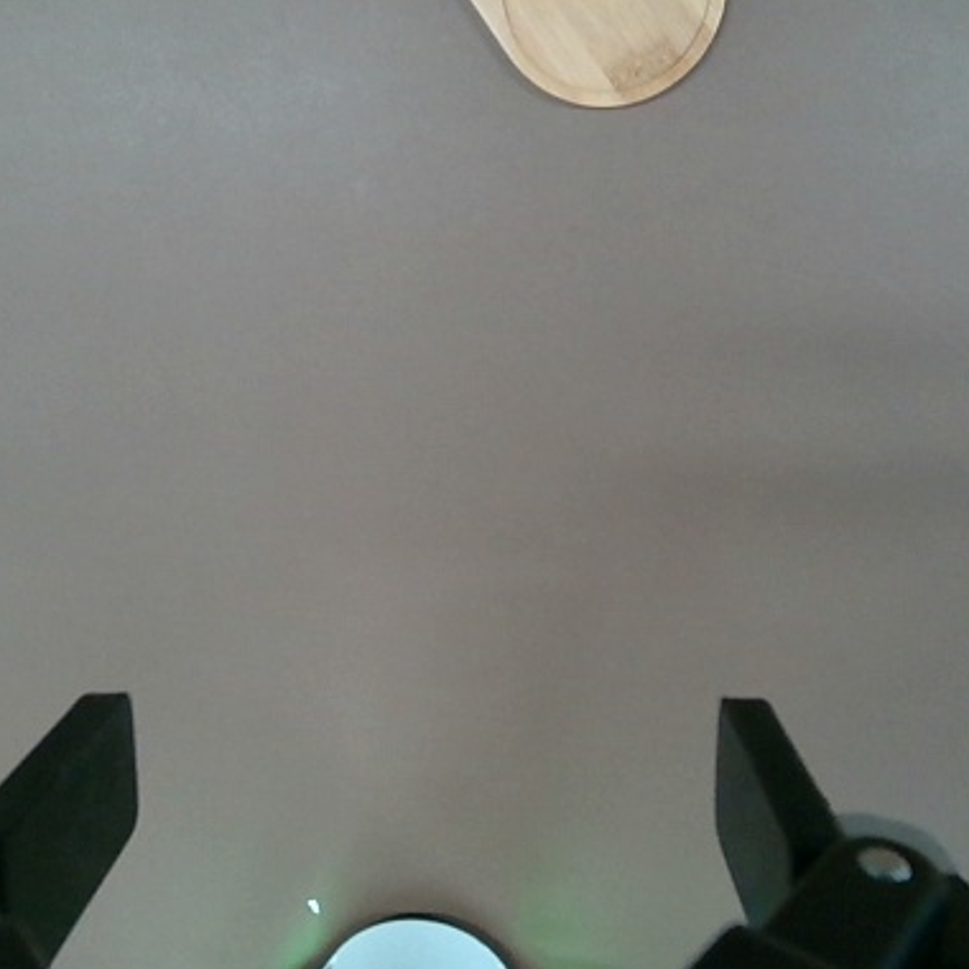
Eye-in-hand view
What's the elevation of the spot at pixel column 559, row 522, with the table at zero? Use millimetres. 0 mm
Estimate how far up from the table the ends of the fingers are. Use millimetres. 463 mm
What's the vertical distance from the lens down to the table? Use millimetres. 612 mm
